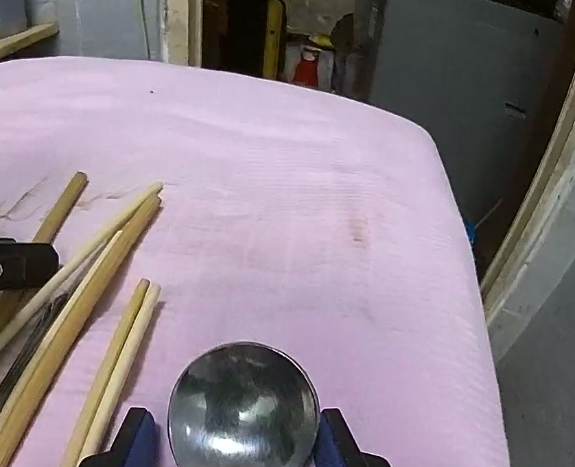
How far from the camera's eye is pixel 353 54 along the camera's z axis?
4.379 ft

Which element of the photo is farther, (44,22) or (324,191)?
(44,22)

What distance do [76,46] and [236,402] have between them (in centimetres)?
77.4

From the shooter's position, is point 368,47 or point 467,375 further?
point 368,47

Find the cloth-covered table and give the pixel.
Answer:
(302,160)

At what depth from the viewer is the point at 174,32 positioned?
0.649 m

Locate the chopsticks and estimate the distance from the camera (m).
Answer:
(67, 326), 0.135 m

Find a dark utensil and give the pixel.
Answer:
(6, 387)

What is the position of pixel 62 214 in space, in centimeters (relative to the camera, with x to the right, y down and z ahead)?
(-10.8, -1.2, 18.5)

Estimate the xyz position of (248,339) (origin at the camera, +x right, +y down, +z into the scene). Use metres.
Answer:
(-0.014, 0.037, 0.143)

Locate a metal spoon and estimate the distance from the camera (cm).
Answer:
(243, 414), 9.6 cm

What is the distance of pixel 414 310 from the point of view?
16.3 cm

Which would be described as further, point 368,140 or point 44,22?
point 44,22

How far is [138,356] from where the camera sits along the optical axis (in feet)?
0.438

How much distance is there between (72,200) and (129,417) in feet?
0.442

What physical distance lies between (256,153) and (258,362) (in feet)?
0.552

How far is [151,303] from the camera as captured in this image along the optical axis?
147 millimetres

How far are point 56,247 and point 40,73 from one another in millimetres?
266

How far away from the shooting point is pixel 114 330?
0.141 metres

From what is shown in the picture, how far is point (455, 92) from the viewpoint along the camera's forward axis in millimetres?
979

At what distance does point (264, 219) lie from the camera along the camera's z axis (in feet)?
0.657
